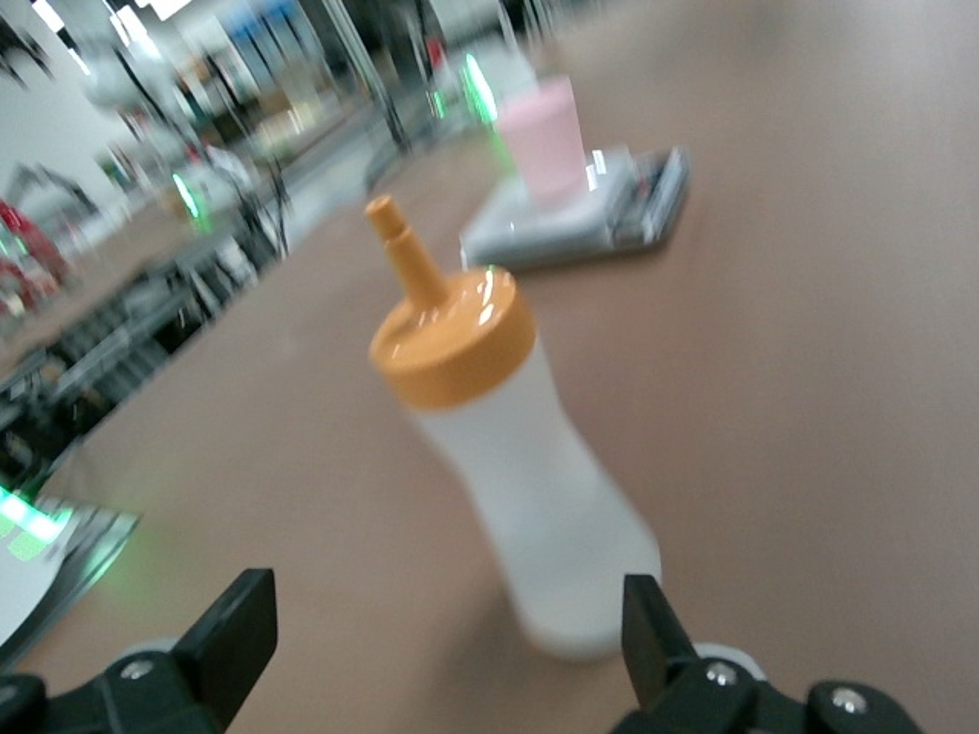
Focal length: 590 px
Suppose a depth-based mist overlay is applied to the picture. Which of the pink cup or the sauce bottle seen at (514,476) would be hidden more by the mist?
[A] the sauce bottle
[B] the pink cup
B
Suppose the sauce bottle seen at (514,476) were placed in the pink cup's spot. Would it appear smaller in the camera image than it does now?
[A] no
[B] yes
B
